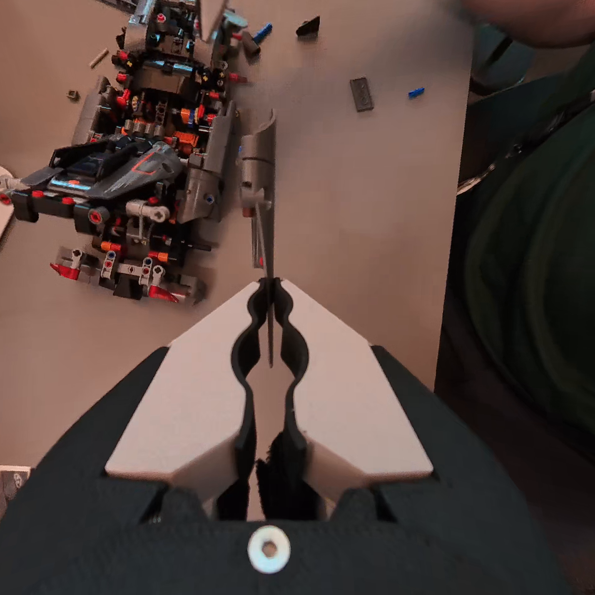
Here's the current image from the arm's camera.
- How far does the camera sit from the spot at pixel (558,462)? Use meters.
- 0.339 meters
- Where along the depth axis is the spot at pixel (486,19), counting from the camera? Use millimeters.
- 318 millimeters
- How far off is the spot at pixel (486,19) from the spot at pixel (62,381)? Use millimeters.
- 484 millimeters
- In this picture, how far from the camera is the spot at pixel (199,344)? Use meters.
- 0.093 meters
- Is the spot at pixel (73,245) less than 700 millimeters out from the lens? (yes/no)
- yes
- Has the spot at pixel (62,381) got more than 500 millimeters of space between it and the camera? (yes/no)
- no
